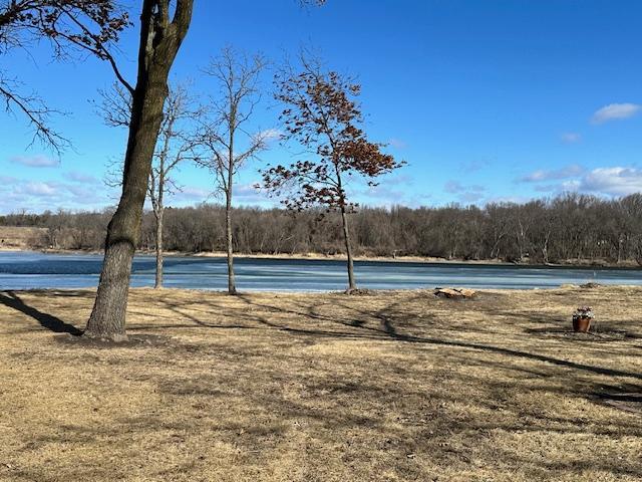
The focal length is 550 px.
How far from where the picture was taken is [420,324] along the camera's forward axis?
1198 centimetres

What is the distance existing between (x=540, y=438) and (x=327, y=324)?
7.35 meters

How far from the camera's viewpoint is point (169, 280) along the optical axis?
93.4ft

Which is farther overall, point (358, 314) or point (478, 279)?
point (478, 279)

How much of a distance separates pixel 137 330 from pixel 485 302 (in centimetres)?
1033

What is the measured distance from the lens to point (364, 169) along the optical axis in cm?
1845

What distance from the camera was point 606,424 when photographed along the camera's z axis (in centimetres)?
489

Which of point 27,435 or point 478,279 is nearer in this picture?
point 27,435

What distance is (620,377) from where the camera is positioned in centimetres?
686

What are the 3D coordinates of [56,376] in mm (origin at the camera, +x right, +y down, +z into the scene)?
(-2886, 1473, 6055)

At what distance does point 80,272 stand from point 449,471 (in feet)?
115

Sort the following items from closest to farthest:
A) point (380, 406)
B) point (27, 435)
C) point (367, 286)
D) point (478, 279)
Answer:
1. point (27, 435)
2. point (380, 406)
3. point (367, 286)
4. point (478, 279)

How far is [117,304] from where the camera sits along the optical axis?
8.16 metres

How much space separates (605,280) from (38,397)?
120 feet

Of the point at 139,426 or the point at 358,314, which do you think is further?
the point at 358,314

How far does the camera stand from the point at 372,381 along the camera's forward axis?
6348mm

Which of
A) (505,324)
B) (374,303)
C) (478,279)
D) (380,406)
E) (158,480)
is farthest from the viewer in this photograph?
(478,279)

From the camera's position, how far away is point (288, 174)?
18.9 meters

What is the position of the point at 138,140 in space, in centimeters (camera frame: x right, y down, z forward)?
(-271, -150, 824)

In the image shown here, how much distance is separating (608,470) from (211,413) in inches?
124

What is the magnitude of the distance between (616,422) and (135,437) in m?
4.12

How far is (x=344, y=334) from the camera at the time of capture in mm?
10227

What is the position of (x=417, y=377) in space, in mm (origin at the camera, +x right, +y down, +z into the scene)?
(1154, 1621, 6613)
